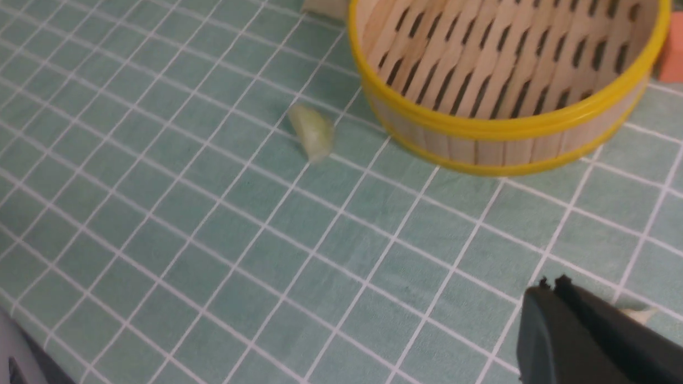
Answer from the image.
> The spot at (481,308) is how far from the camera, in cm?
33.3 cm
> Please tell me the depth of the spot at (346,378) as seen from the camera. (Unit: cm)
33.7 cm
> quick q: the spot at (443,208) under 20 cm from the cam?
No
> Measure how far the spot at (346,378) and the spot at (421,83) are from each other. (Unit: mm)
225 mm
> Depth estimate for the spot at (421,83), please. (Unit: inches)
15.5 in
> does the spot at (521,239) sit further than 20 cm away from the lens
Yes
